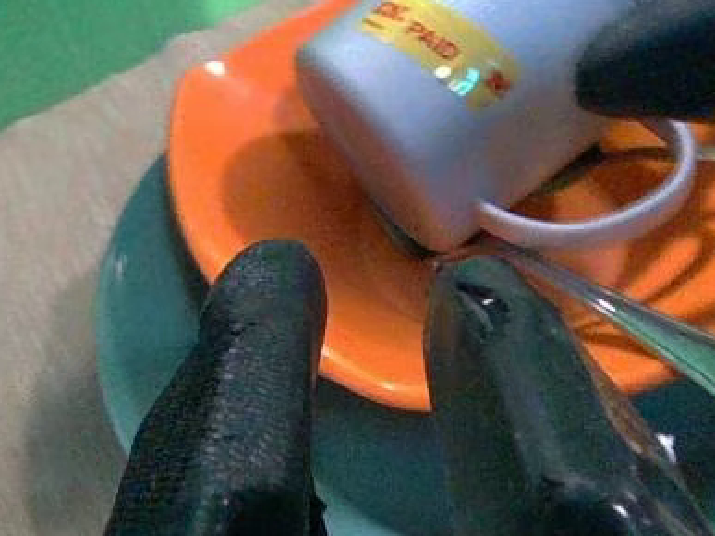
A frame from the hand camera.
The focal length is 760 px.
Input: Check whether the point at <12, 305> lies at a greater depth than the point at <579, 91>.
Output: yes
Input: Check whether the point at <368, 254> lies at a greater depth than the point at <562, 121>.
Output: yes
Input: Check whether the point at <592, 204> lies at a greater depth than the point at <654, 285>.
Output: yes
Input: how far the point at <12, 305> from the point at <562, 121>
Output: 20.9 cm
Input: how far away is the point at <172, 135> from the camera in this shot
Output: 23.1 cm
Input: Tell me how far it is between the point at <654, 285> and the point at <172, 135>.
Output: 14.5 cm
